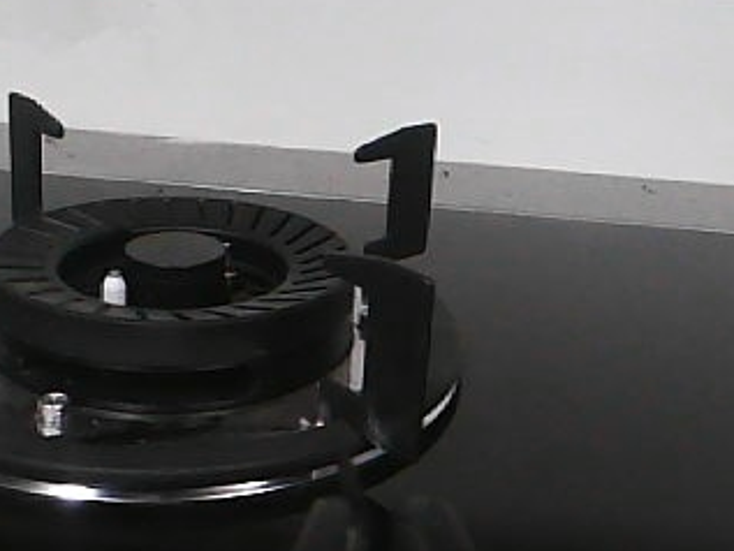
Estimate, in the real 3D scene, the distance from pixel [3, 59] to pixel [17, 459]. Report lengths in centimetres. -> Somewhere around 37.6 cm.
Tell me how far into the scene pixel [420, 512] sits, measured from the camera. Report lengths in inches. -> Roughly 4.3 in from the viewpoint.
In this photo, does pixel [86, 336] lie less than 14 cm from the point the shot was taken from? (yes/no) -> No.
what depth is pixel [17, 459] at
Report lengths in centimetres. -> 27.2 cm or so.
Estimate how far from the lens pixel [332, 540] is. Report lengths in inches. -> Somewhere near 3.9 in.
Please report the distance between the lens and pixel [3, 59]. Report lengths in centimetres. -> That's 59.7 cm.
